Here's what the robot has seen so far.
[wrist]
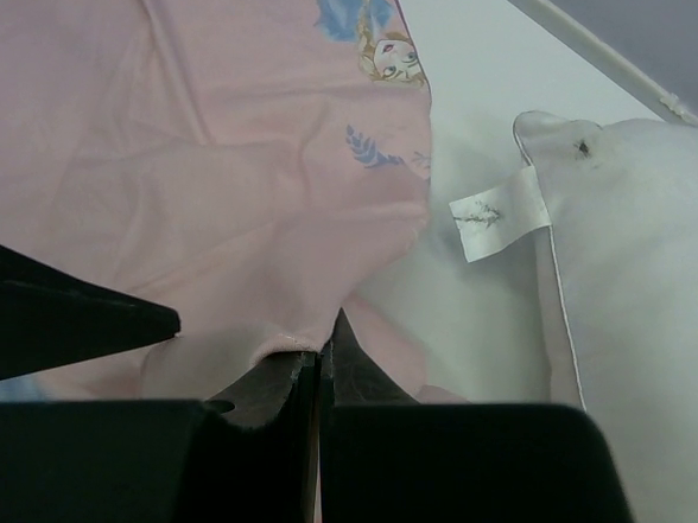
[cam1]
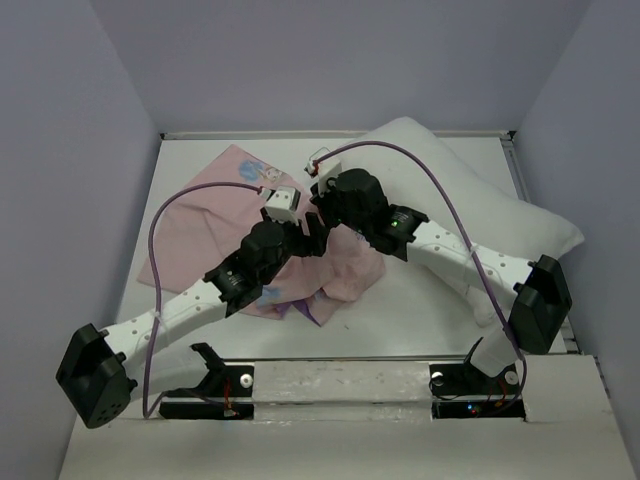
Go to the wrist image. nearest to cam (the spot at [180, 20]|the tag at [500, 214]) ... The tag at [500, 214].
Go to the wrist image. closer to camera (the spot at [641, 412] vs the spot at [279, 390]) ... The spot at [279, 390].
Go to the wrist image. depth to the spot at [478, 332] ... 0.377 m.
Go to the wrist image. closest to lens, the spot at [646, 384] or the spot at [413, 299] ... The spot at [646, 384].
